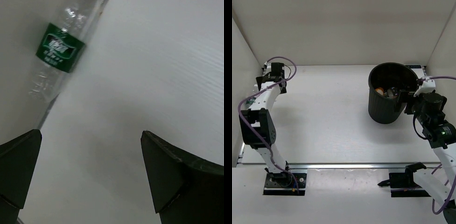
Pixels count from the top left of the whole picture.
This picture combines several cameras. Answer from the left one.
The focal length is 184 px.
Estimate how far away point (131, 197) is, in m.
0.289
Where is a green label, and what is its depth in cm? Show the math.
Position in the image: (56, 50)
Edge pixels: (42, 39), (77, 59)
Size in the image = √((77 − 42)² + (59 − 39)²) = 40 px
Real size ≈ 6.1 cm
Distance from the camera = focal length × real size / size in the image = 184 × 6.1 / 40 = 28.1 cm
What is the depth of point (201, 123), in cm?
23.9
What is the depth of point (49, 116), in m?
0.343
